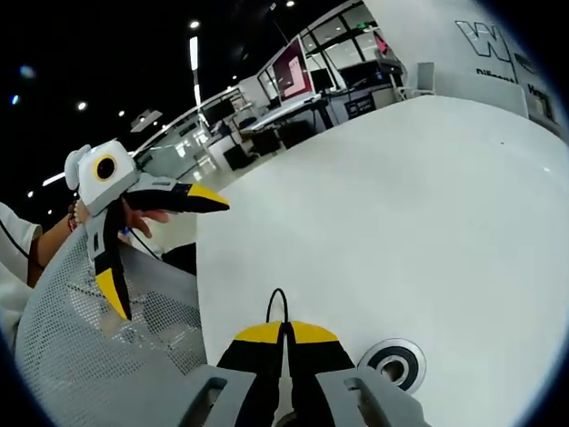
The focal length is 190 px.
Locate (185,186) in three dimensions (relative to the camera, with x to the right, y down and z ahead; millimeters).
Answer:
(-108, -31, 190)

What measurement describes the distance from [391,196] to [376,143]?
19.4 centimetres

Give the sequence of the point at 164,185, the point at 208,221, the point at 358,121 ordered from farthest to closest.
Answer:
the point at 358,121 → the point at 208,221 → the point at 164,185

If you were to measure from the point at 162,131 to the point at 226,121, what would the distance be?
2402 mm

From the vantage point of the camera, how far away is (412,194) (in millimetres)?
191

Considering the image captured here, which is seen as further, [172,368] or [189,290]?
[189,290]

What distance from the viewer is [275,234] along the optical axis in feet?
0.790

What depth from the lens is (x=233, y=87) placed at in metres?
4.467

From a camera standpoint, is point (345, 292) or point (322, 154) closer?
point (345, 292)

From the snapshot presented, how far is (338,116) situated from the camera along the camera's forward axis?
1.826m

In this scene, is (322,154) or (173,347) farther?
(322,154)

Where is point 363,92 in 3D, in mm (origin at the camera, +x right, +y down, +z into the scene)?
(840, -1337, 1662)

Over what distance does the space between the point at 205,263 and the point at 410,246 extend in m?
0.256

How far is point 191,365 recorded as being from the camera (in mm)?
134

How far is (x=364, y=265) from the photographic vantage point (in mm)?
152

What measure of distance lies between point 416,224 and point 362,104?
2111 millimetres

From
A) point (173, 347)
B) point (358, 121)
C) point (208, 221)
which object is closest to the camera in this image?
point (173, 347)

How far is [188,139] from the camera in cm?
446.2

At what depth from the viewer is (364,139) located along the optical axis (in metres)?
0.386

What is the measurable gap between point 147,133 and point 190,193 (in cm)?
572.0

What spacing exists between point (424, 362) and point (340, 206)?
0.635 feet

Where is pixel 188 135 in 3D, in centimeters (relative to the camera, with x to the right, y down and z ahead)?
(-256.4, -213.6, 443.2)

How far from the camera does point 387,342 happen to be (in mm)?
80
